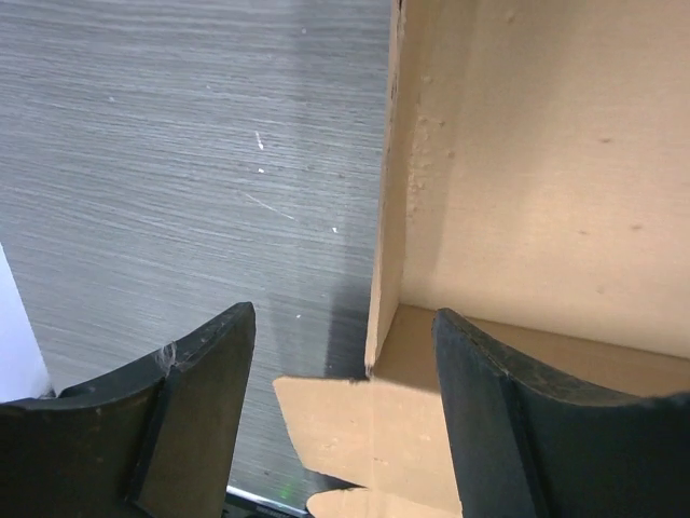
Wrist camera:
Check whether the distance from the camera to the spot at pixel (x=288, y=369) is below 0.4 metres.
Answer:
yes
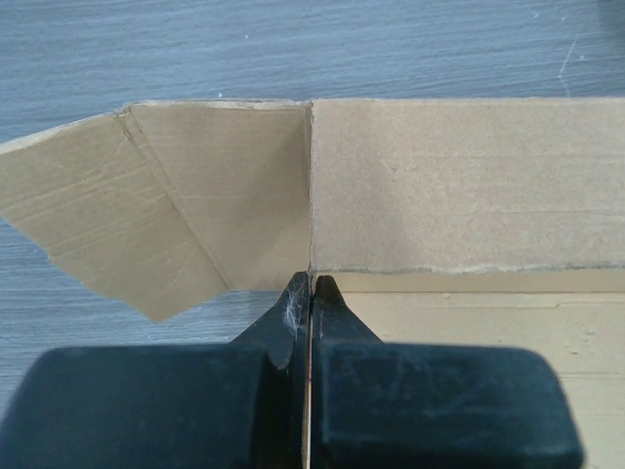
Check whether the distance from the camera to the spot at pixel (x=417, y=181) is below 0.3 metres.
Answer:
yes
